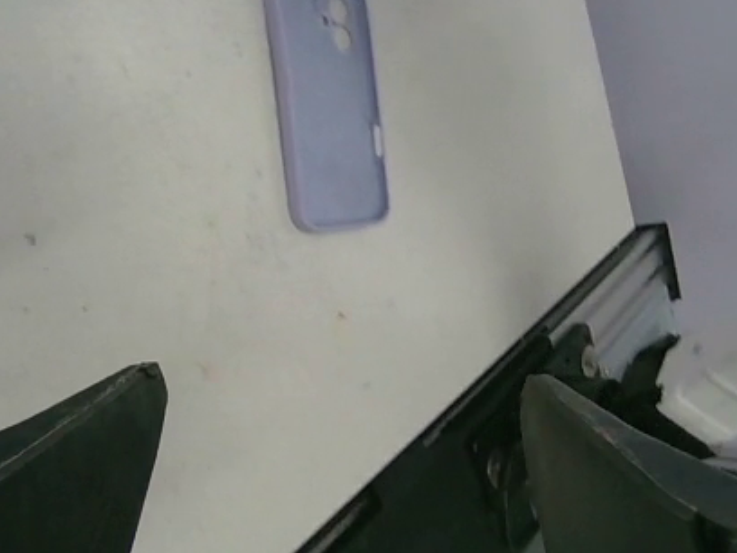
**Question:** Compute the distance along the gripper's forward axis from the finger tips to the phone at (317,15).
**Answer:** 324 mm

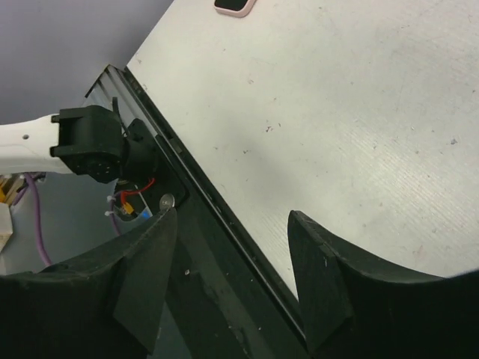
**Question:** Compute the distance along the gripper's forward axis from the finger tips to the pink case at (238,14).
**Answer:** 403 mm

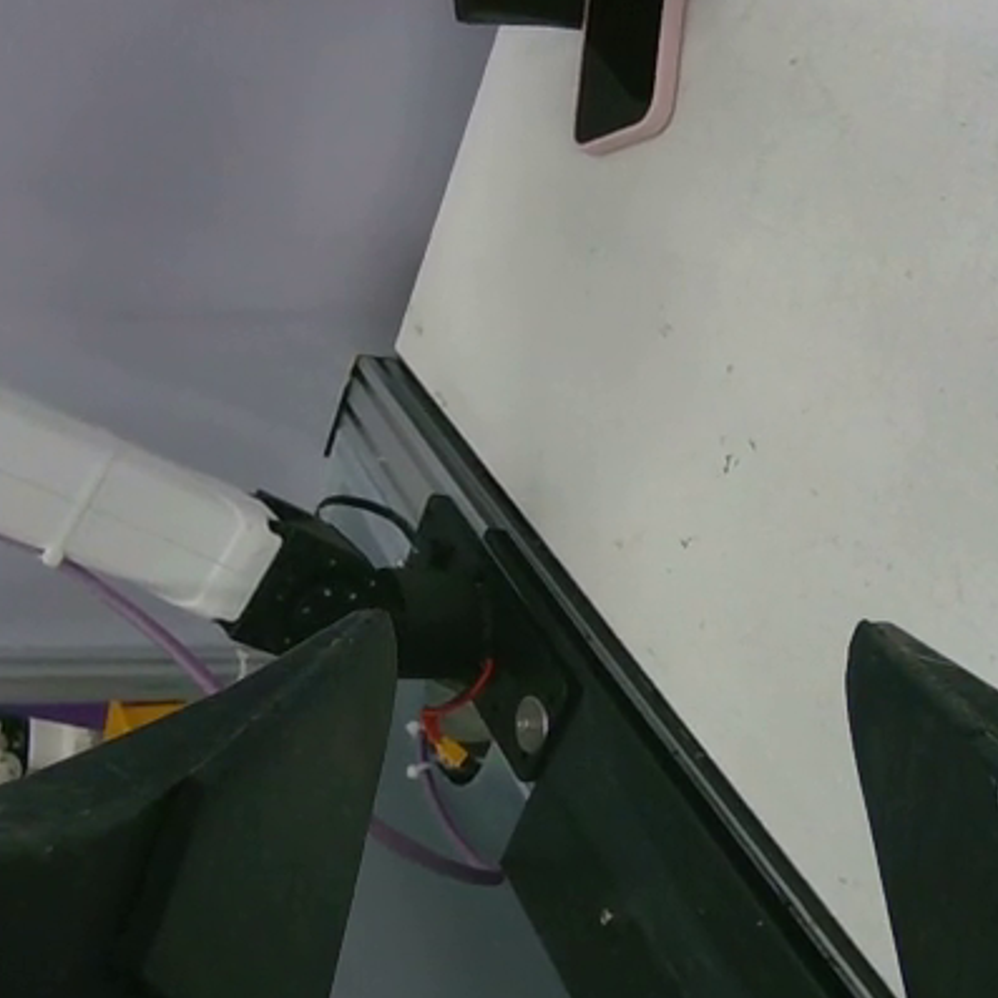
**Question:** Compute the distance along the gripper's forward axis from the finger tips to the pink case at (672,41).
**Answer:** 410 mm

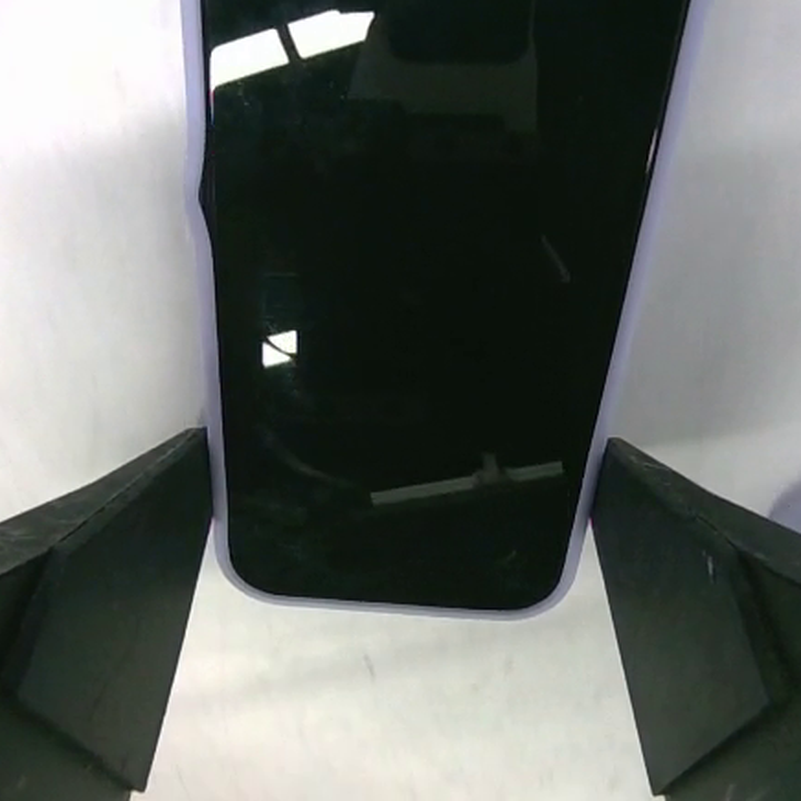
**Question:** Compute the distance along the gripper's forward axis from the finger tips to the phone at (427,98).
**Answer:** 14 mm

